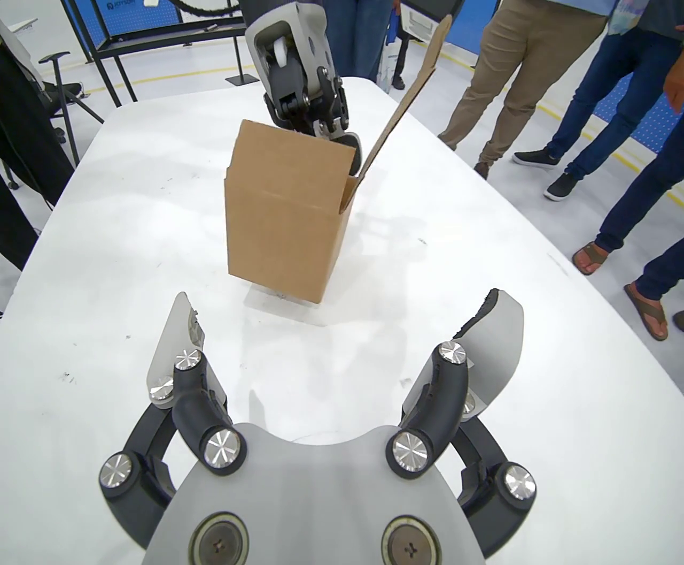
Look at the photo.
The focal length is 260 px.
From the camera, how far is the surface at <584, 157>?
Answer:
I'd say 1.121 m.
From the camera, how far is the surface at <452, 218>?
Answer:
I'd say 0.310 m.
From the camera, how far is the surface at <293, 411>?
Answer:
I'd say 0.185 m.
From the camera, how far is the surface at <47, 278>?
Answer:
I'd say 0.260 m.
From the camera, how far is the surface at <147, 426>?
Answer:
I'd say 0.074 m.
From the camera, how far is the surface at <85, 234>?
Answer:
I'd say 0.297 m.
